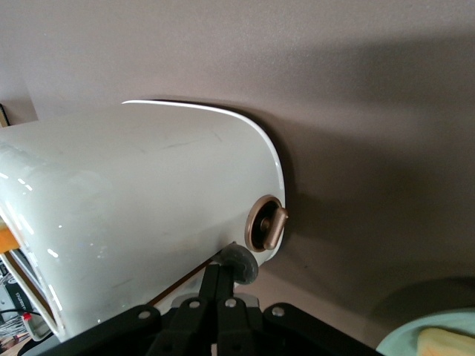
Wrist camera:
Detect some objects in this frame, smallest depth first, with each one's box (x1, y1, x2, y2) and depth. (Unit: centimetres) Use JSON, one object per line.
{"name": "orange object", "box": [0, 220, 19, 253], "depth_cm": 17.5}
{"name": "light green plate", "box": [376, 308, 475, 356], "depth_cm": 18.6}

